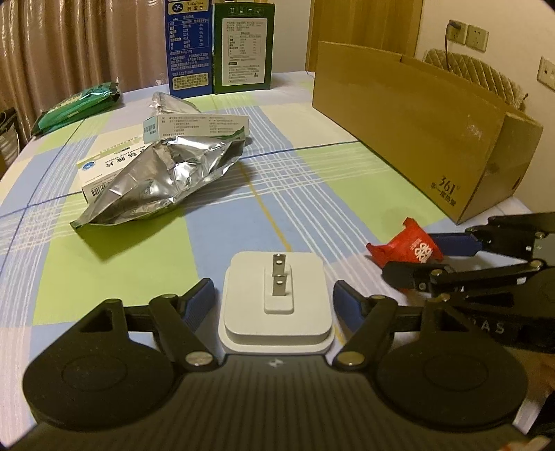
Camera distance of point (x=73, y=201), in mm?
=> It's about 225 millimetres away.
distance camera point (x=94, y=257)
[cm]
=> Looks like 17.5 centimetres.
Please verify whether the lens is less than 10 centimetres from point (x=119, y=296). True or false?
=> False
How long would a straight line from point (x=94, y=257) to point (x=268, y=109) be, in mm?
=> Roughly 359 millimetres in a straight line.
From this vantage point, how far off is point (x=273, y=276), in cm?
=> Estimated at 13.4 centimetres.
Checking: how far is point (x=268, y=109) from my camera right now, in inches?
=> Estimated at 16.5 inches.
